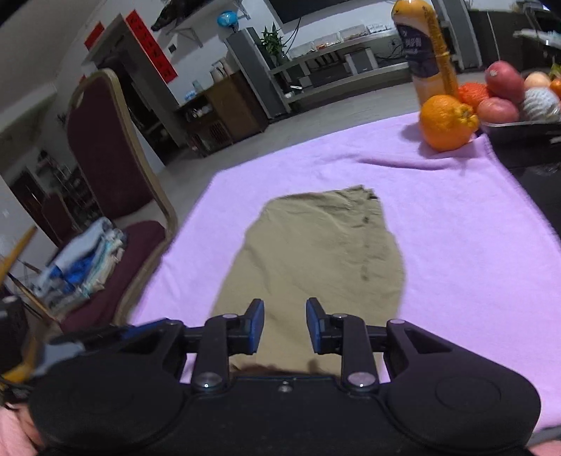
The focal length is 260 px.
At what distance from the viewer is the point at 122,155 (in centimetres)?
59.8

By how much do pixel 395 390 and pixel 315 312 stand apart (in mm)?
61

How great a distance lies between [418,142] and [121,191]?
0.768 metres

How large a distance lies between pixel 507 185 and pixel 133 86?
4.432 m

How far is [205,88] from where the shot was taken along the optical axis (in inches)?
93.65

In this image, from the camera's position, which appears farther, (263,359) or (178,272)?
(178,272)

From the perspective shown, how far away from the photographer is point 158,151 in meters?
3.822

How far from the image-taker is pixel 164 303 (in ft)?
1.398

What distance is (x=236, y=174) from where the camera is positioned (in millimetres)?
707

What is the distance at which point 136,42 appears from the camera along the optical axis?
7.372ft

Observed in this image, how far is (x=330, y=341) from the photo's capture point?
8.9 centimetres

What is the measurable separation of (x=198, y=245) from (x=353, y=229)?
0.327m

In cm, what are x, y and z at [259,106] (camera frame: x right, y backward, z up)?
(-21.0, -234.0, 117.2)

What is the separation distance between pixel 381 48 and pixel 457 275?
7.742 ft

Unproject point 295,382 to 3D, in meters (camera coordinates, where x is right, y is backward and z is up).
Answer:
(0.003, -0.055, -0.037)

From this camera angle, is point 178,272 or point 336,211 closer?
point 336,211

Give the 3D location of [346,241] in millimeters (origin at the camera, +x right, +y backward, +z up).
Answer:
(75, -295, -15)

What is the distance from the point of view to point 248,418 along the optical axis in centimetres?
4.3

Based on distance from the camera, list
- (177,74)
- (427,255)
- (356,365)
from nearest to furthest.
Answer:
(356,365) < (427,255) < (177,74)

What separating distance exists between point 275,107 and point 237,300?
2.384 metres

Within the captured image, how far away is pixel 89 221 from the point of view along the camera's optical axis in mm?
3821

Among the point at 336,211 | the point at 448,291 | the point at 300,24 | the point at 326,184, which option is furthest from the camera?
the point at 300,24

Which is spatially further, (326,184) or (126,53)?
(126,53)
